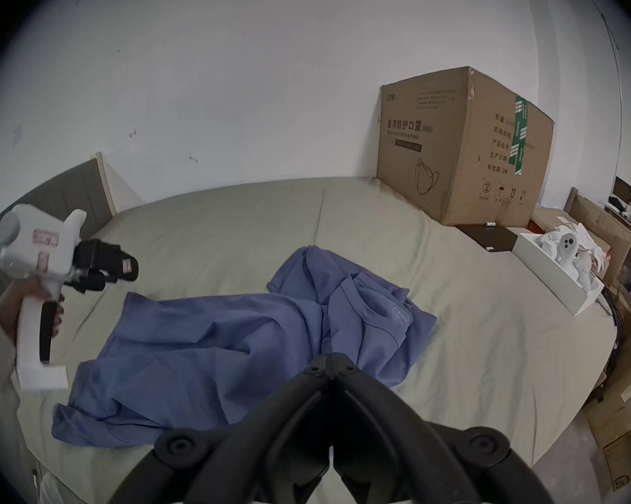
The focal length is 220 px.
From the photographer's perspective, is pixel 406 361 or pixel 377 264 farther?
pixel 377 264

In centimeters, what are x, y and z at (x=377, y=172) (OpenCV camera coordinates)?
(31.9, -42.0, 107.6)

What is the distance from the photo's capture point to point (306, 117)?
90.4cm

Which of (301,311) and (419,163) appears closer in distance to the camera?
(301,311)

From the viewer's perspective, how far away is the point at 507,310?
0.961 ft

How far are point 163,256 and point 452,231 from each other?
0.79 metres

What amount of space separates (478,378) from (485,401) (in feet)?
0.12

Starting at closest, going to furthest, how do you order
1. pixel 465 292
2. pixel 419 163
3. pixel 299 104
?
pixel 465 292 < pixel 419 163 < pixel 299 104

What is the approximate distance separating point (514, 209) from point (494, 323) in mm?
618

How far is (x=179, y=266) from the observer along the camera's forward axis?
432 millimetres

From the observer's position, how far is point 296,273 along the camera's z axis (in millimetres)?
356

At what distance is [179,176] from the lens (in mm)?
940

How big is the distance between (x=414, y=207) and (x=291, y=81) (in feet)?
2.55

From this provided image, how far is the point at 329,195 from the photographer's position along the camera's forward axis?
792 millimetres

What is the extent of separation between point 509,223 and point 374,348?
0.83 meters

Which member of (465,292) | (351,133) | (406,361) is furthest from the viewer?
(351,133)

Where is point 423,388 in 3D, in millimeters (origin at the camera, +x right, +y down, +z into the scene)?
(128, 163, 206)

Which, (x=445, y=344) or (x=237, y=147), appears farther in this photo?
(x=237, y=147)

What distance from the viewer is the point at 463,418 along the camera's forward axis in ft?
0.54

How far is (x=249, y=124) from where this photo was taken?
0.88 m

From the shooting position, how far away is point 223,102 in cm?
80.2

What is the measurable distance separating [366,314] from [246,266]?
10.56 inches

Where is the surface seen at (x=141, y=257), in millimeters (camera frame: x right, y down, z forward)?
(-472, 5, 474)
